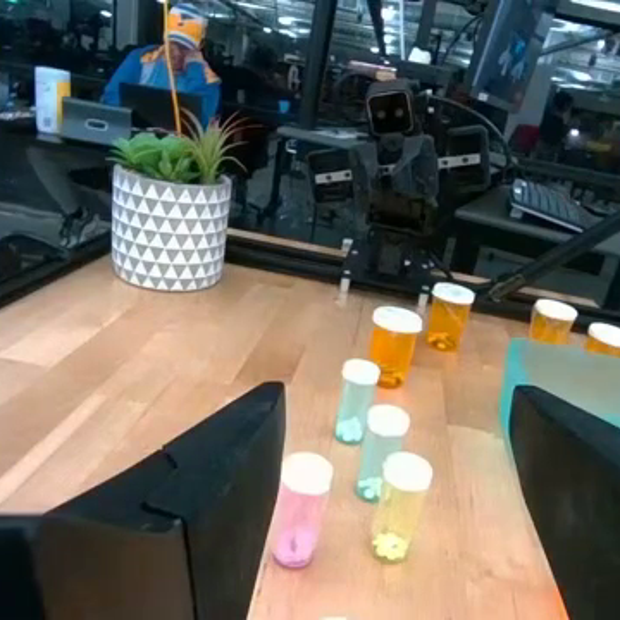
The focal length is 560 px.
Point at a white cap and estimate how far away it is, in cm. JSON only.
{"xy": [305, 467], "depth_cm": 30.0}
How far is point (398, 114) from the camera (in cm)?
57.6
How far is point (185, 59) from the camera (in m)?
2.198
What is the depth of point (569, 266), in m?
1.101
